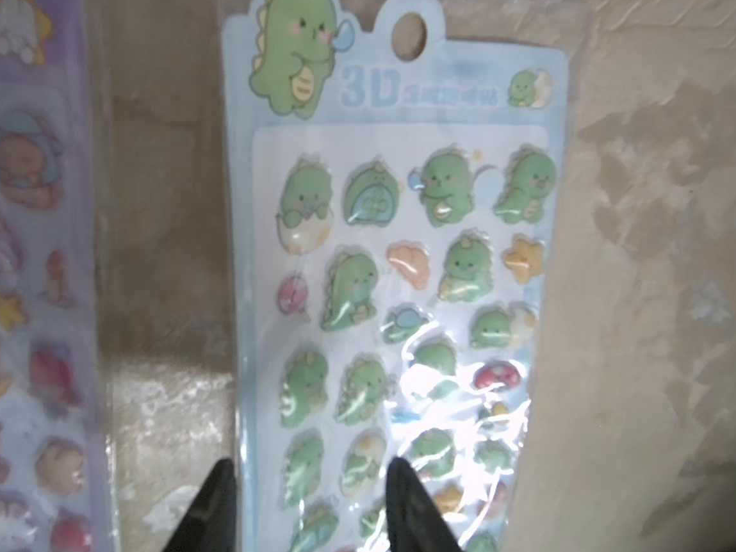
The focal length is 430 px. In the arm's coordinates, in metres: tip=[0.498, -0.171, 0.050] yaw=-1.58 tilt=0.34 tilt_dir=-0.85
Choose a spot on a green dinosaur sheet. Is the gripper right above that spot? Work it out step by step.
Green dinosaur sheet: at (406, 287)
Spot straight below the gripper: (291, 405)
Gap right in the picture ≈ 0.033 m
Gap up in the picture ≈ 0.030 m
Picture right, in the arm's axes = (cos(yaw), sin(yaw)) = (cos(-1.58), sin(-1.58)) = (-0.009, -1.000)
Picture up, in the arm's axes = (-sin(yaw), cos(yaw)) = (1.000, -0.009)
Move = gap right × picture right + gap up × picture up = 0.033 × (-0.009, -1.000) + 0.030 × (1.000, -0.009) = (0.030, -0.033) m
Goal = tip + move = (0.498, -0.171) + (0.030, -0.033) = (0.528, -0.204) m
Distance to move = √(0.030² + (-0.033)²) = 0.045 m
Lined up (within 0.02 m)? 0.045 ≥ 0.02, so no
